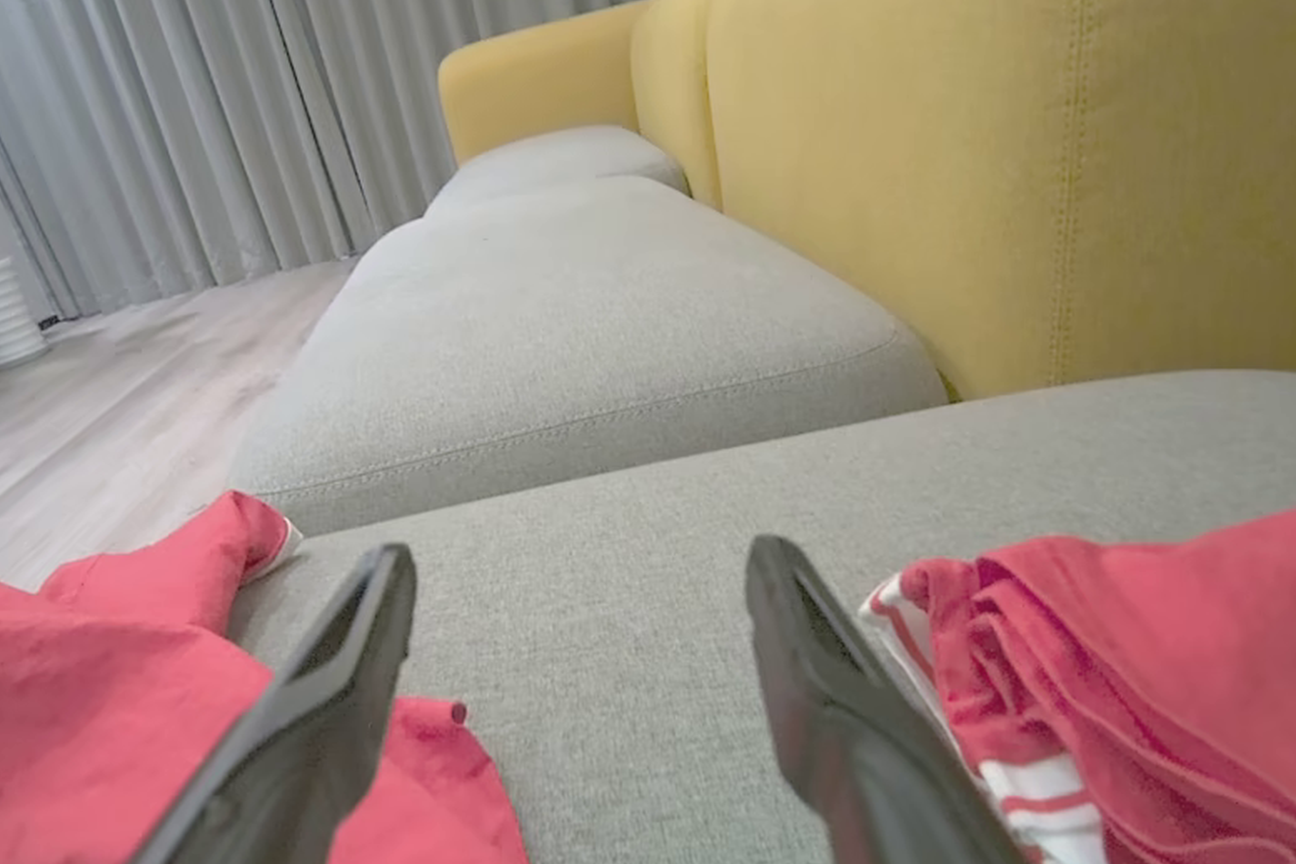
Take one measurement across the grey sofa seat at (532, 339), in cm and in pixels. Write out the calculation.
True size ≈ 48.8 cm
Opposite edges: (274, 393), (833, 278)
Size in pixels = √((833 - 274)² + (393 - 278)²) = 571 px
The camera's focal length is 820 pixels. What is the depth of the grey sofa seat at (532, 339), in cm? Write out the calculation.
Distance = focal length · true size / size in pixels = 820 · 48.8 / 571 = 70.1 cm
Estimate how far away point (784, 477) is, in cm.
35.8
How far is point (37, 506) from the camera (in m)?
1.63
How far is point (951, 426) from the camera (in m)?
0.38
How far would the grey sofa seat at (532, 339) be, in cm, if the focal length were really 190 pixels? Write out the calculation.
Distance = focal length · true size / size in pixels = 190 · 48.8 / 571 = 16.2 cm
